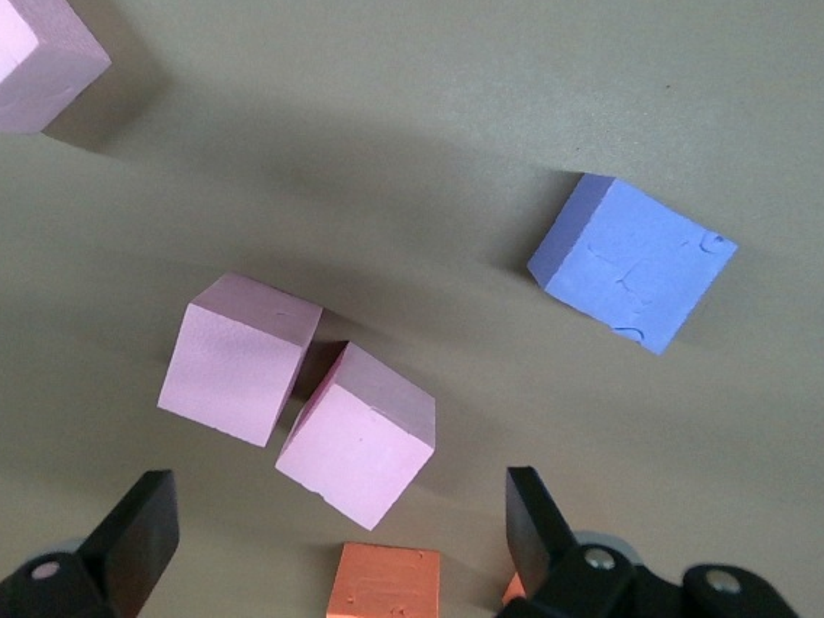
Suppose each object is pasted where the other one was. Is the orange block at x=383, y=582 now to the left or right of the pink block at x=248, y=331? Answer in JSON.
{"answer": "left"}

From the camera, which is not to the right of the other, the orange block at x=383, y=582 or the pink block at x=248, y=331? Answer in JSON.
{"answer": "the pink block"}

